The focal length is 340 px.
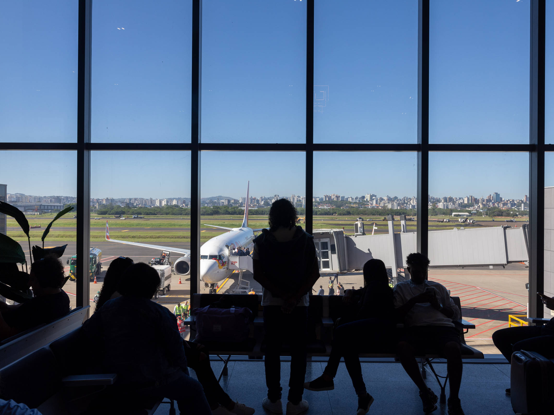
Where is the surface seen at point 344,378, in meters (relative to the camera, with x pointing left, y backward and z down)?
(-0.63, -3.15, 1.58)

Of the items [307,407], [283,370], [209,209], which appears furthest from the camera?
[209,209]

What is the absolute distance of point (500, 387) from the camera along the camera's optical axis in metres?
2.99

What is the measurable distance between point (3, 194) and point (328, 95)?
3.89 m

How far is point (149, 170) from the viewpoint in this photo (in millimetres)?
3919

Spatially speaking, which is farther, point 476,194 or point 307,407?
point 476,194

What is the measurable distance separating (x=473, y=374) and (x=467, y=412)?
818mm

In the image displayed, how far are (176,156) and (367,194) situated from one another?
225 centimetres

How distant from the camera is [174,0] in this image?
385 centimetres

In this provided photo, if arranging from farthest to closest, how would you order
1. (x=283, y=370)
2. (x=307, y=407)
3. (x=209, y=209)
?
1. (x=209, y=209)
2. (x=283, y=370)
3. (x=307, y=407)

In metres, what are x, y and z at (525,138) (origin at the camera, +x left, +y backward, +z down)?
(-2.80, -3.82, -0.78)

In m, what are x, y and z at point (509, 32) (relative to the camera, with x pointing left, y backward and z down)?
(-2.62, -3.83, -1.98)

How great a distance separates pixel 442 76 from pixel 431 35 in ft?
1.55

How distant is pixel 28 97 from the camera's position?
3.88 metres

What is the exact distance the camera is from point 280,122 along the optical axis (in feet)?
12.6

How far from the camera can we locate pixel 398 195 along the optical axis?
3.94m

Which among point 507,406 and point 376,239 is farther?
point 376,239

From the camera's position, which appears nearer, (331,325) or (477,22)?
(331,325)

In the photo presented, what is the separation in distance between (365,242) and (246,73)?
8.09 feet

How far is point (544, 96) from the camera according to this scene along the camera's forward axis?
12.3 feet

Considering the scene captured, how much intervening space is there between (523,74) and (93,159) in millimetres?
4951

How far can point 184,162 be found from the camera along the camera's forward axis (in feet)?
12.6

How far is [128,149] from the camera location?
382cm
